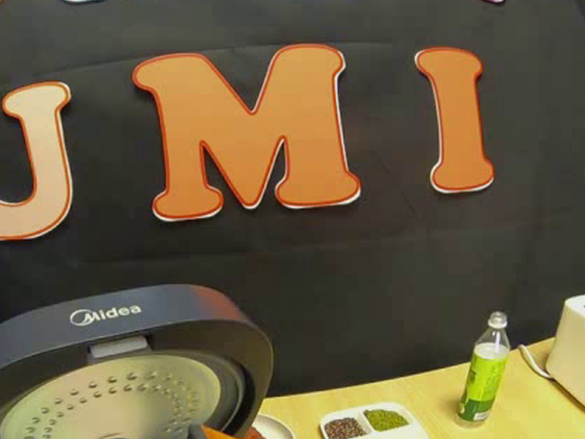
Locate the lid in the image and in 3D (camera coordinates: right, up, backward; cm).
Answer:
(113,374), at (-10.5, -11.2, -24.9)

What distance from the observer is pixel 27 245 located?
718mm

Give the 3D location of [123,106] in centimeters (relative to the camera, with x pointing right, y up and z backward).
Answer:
(-27.3, 22.2, -70.1)

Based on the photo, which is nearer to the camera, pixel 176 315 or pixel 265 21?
pixel 176 315

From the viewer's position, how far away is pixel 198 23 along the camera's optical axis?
70.3 centimetres

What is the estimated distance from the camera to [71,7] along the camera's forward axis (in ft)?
2.181

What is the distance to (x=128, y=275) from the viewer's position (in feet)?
2.461

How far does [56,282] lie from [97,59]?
0.474m

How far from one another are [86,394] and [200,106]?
581 mm

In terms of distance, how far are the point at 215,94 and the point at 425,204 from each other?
0.422 meters

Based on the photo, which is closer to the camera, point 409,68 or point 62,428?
point 62,428

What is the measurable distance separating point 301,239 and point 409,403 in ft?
1.272

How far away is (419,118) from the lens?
0.776 m

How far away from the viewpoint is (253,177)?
0.749 m

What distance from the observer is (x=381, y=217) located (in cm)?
79.4

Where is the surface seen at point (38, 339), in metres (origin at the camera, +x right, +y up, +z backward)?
(-0.127, -0.072, -0.196)

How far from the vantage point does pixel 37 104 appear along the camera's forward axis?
2.206 feet
